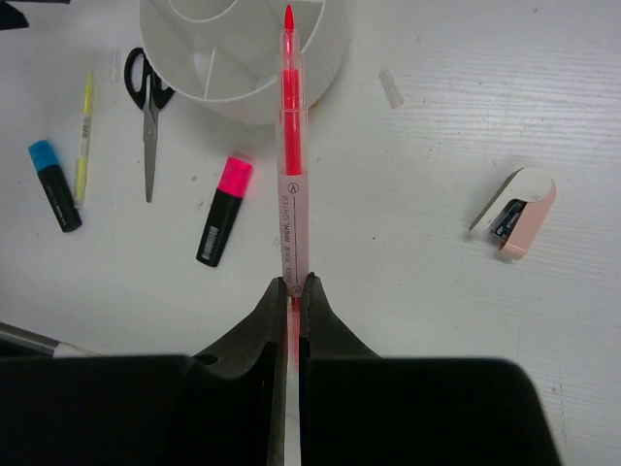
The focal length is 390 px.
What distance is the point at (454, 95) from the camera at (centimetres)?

31.0 cm

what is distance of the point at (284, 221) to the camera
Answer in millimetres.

127 mm

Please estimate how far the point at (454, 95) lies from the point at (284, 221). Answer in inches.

9.7 in

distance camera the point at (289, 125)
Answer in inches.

4.4 in

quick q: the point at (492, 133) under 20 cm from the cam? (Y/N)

N

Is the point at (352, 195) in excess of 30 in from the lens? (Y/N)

N

